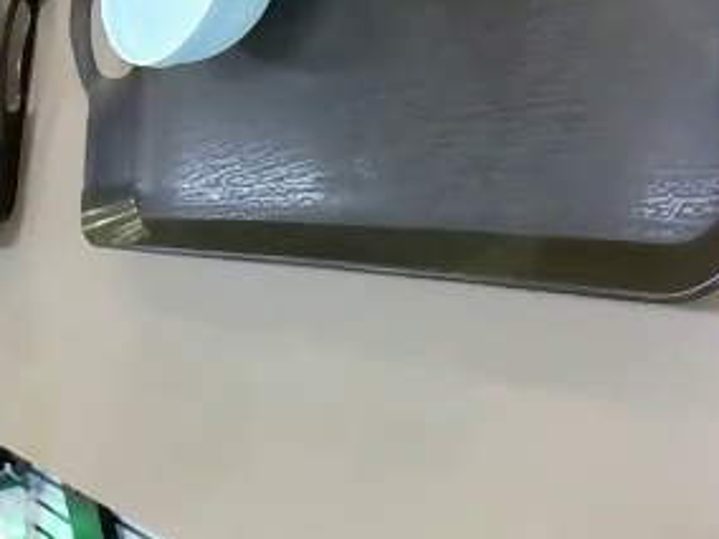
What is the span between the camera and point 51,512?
0.884 meters

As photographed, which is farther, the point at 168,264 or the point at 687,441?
the point at 168,264

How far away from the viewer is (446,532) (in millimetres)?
348

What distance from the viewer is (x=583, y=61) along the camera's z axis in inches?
12.24

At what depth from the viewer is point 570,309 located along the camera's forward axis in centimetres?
31.5

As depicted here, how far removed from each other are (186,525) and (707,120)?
1.094ft

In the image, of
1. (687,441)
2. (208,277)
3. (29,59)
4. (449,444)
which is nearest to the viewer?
(687,441)

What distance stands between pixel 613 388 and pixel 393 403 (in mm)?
102

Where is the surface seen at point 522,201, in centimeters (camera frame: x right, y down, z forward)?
(5.8, -2.5, 32.5)

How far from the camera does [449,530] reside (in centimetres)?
34.6

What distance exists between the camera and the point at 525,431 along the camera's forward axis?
32.5 cm

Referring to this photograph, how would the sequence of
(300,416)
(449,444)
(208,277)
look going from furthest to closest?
(208,277) > (300,416) > (449,444)

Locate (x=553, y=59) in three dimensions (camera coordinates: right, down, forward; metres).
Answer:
(0.070, -0.075, 0.319)

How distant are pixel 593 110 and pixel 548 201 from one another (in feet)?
0.117

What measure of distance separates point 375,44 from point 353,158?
4.9 centimetres

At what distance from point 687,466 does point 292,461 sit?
0.633ft

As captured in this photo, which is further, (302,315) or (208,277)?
(208,277)

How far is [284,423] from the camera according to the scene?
1.371 feet

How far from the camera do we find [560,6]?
31.8 cm

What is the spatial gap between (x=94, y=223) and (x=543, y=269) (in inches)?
11.08

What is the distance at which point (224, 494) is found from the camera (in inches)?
17.56

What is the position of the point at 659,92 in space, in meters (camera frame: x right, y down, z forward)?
(0.099, -0.059, 0.289)

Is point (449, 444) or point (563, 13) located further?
point (449, 444)
